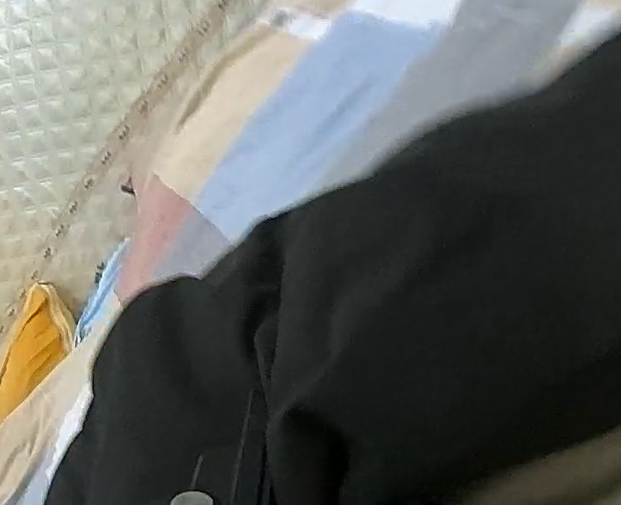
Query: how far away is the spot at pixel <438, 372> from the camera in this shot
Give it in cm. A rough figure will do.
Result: 9
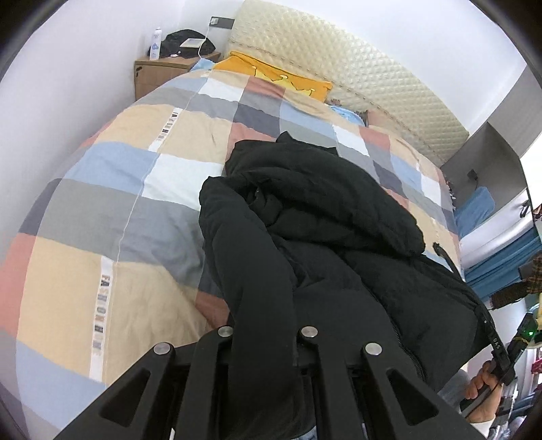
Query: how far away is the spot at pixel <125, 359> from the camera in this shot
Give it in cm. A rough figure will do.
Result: 25
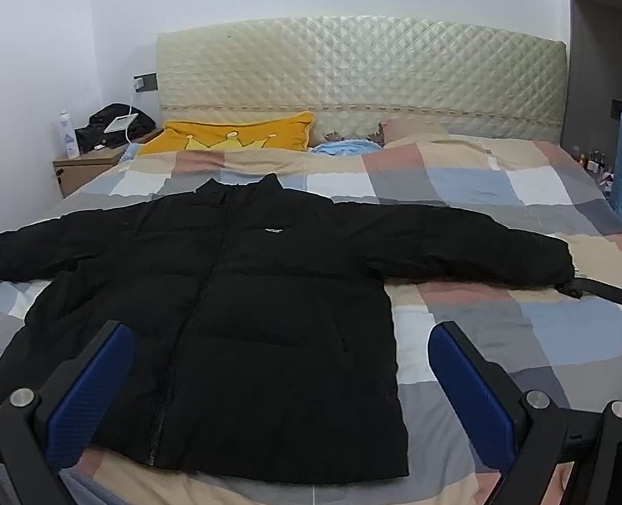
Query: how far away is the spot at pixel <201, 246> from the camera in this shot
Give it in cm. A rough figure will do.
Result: 66
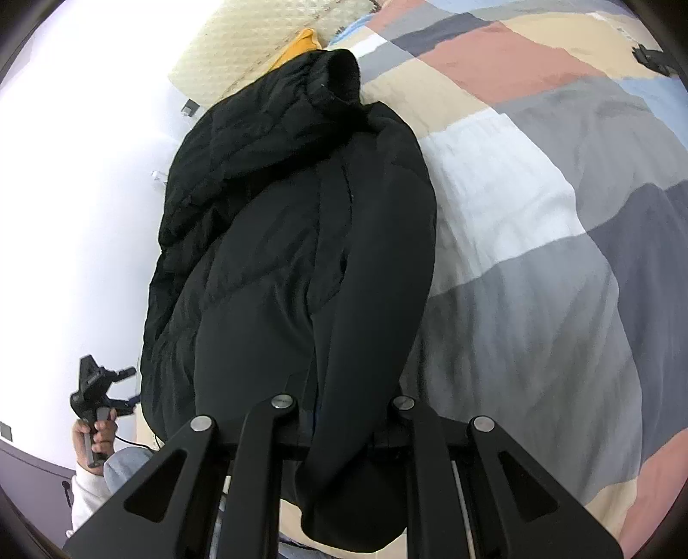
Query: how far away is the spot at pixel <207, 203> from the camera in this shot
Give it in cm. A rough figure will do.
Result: 33
